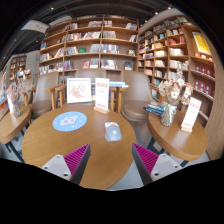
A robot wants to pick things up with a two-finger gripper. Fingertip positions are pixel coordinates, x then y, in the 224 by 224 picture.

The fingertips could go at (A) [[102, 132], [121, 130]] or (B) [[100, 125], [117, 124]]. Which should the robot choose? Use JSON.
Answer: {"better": "A", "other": "off_balance"}

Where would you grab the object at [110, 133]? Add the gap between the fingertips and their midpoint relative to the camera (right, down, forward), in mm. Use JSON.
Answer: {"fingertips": [[103, 132], [120, 131]], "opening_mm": 82, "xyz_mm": [0, 90, 383]}

